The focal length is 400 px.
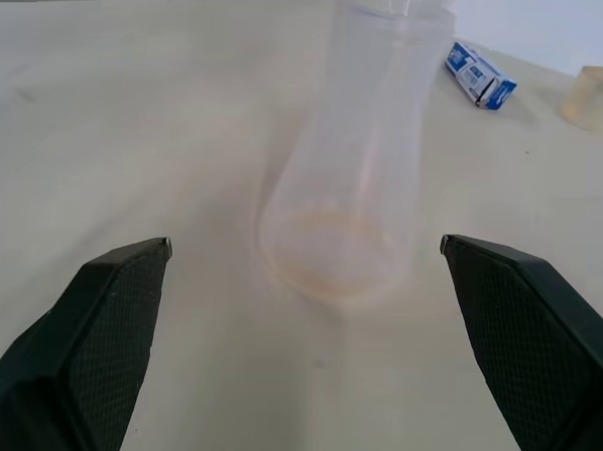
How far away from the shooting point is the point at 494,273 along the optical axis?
0.260ft

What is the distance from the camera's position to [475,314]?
8.6cm

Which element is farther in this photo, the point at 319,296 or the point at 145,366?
the point at 319,296

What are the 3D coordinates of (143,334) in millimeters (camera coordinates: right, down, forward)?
(-32, 22, 79)

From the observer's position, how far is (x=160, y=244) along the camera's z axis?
0.097m

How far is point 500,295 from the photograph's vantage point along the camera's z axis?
77 millimetres

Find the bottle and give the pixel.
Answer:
(351, 201)

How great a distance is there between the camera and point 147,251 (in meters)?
0.087

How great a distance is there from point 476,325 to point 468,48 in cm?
56.1

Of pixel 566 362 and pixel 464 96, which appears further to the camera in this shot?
pixel 464 96

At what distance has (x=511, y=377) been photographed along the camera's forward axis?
0.073 m

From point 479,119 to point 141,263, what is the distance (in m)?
0.463

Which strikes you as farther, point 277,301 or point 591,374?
point 277,301

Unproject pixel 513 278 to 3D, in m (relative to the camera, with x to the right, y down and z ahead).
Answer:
(0.039, 0.010, 0.073)

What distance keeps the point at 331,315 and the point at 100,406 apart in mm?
151

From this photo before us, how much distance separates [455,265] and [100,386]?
81mm

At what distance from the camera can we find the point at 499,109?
1.624 feet

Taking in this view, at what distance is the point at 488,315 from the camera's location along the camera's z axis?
8.1 centimetres
